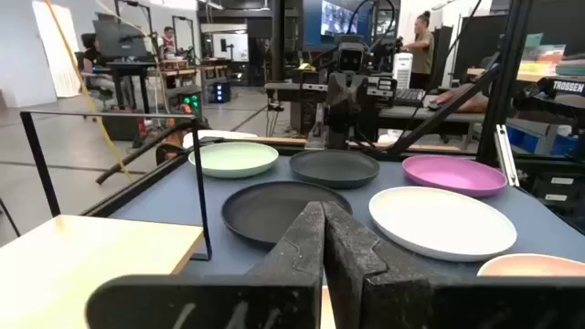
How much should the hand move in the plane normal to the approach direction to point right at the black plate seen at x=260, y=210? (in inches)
The alignment correction needed for the black plate seen at x=260, y=210 in the gripper's own frame is 2.6 inches to the left and 6.8 inches down.
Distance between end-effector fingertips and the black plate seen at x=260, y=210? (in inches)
The fingertips are 14.8 inches from the black plate seen at x=260, y=210.
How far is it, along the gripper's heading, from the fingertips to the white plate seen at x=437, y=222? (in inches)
11.7 inches more.
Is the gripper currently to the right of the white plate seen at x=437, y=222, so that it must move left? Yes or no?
No.
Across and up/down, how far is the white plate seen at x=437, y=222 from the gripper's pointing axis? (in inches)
The in-plane displacement from the gripper axis to the white plate seen at x=437, y=222 amounts to 8.1 inches to the right and 6.9 inches down.
